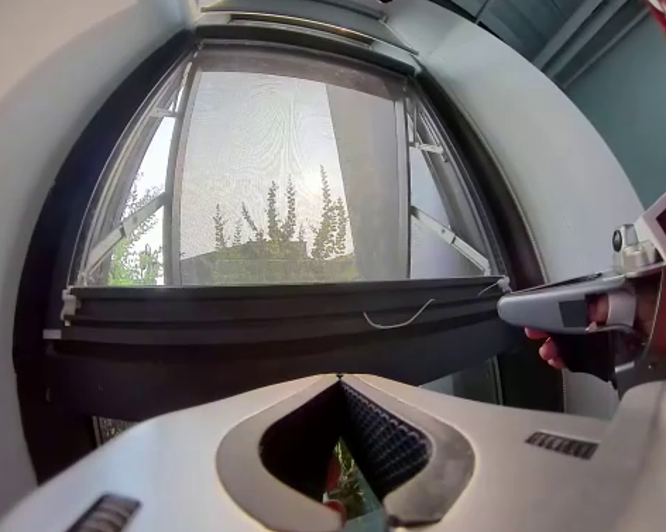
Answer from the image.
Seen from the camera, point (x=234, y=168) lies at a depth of 512 mm.
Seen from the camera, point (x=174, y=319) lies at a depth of 179 mm.
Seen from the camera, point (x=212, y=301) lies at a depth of 194 mm.
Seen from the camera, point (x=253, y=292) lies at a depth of 209 mm.
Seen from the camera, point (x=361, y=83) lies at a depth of 570 mm.
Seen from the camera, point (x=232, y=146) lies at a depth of 505 mm.
